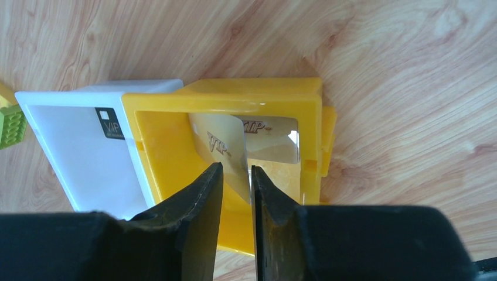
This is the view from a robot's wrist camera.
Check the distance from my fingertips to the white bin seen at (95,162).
18.4cm
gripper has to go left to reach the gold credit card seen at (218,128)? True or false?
true
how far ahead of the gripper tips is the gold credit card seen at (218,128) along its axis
3.2cm
